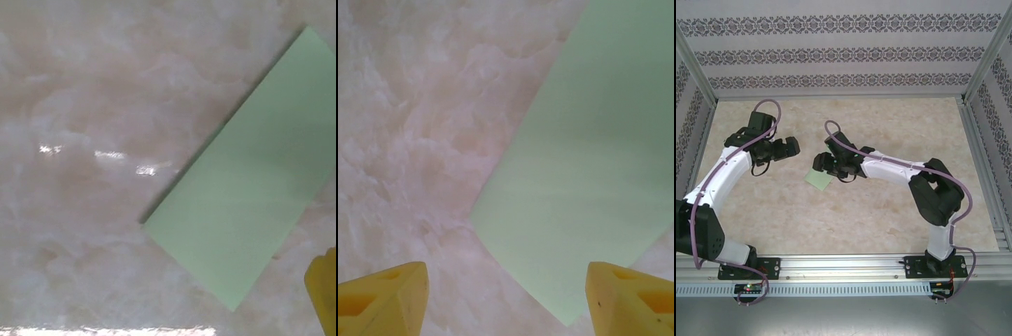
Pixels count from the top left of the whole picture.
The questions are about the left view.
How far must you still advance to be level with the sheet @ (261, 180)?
approximately 16.3 cm
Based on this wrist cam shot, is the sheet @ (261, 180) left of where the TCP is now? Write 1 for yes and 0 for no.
0
